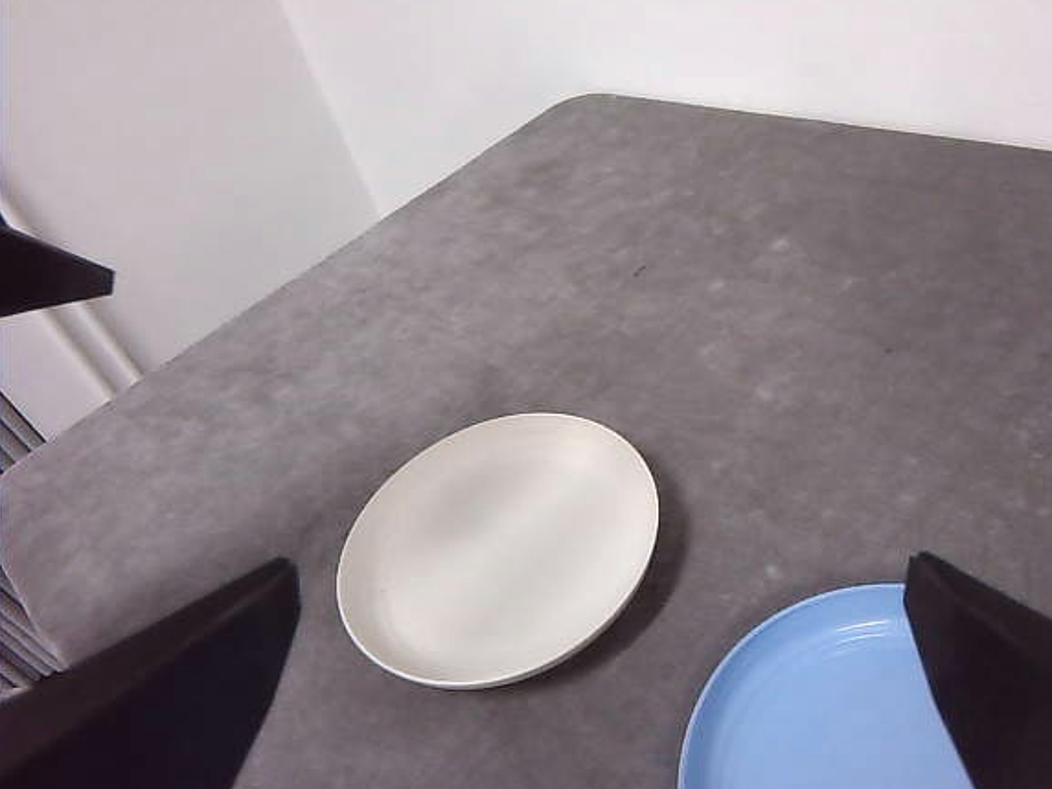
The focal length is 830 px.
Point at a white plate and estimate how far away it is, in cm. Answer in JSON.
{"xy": [503, 547], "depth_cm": 51.7}
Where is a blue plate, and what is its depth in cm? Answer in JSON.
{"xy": [817, 727], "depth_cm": 39.4}
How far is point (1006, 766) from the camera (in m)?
0.097
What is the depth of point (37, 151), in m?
1.094
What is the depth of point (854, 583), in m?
0.449
